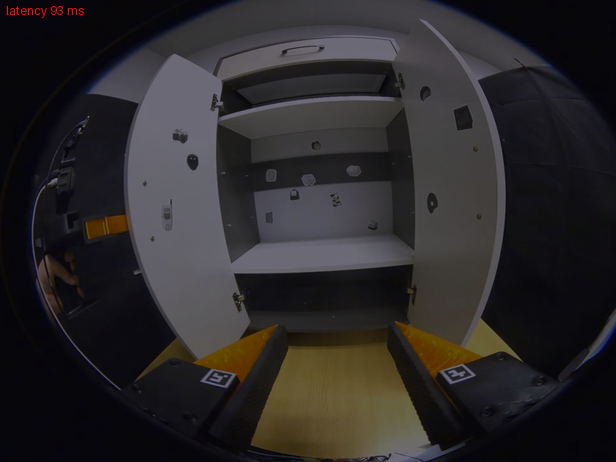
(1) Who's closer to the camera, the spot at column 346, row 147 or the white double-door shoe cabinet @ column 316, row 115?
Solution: white double-door shoe cabinet @ column 316, row 115
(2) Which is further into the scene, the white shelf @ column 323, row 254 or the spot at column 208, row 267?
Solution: white shelf @ column 323, row 254
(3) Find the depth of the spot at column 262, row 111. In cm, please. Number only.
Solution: 45.9
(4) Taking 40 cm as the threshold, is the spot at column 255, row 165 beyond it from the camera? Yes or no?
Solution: Yes.
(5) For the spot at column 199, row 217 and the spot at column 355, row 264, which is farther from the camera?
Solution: spot at column 355, row 264
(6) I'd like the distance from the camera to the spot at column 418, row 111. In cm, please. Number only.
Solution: 30.7
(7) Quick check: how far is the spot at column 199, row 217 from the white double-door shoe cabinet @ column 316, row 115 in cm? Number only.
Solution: 45.3
